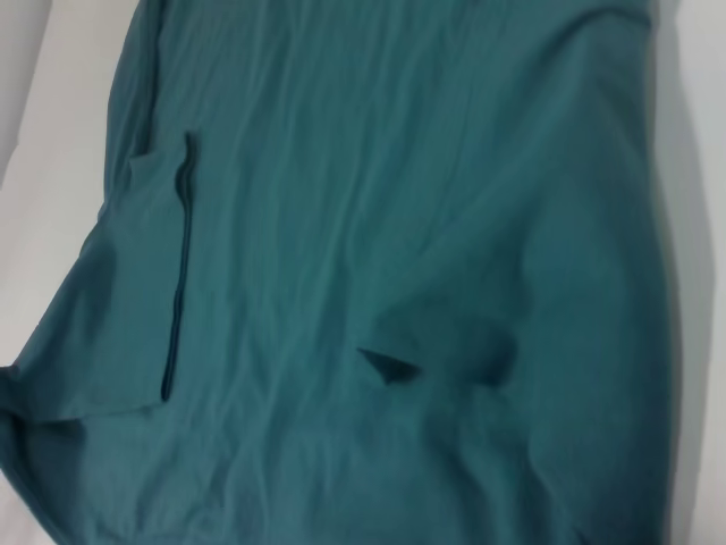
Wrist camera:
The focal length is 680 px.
Which of these is closer to the viewer: the point at <224, 257> or the point at <41, 512>? The point at <224, 257>.
Which of these is closer to the viewer: the point at <32, 225> or the point at <380, 513>? The point at <380, 513>.
Estimate depth: the point at <587, 270>. Answer in mm. 227 mm.
What's the distance from my viewpoint to the point at <444, 494>? Answer in mm. 245 mm.
how far away is the point at <532, 103> from the camera in this shot
Answer in mm. 260 mm.
How far off is the point at <444, 494> from the point at <380, 513>? Answer in mm. 31 mm.
